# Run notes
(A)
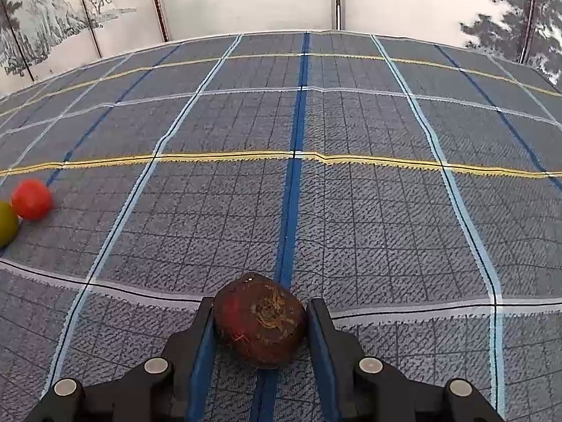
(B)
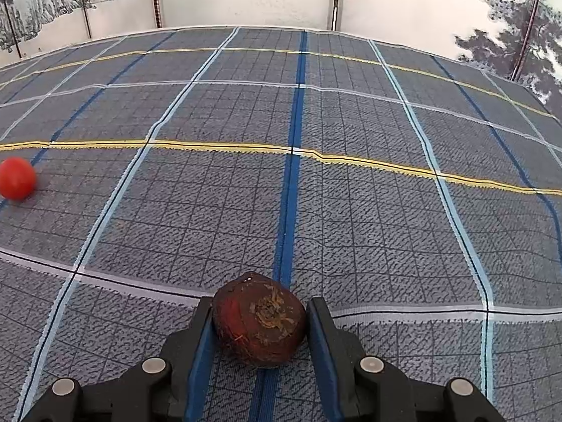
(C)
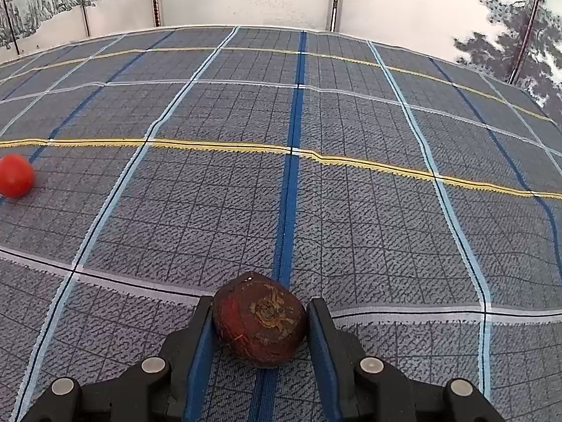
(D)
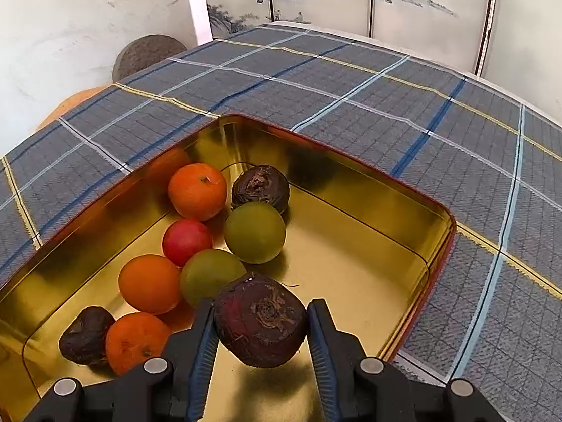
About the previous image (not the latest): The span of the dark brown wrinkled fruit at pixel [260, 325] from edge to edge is 0.04 meters.
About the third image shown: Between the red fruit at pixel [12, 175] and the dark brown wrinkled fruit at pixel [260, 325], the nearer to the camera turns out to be the dark brown wrinkled fruit.
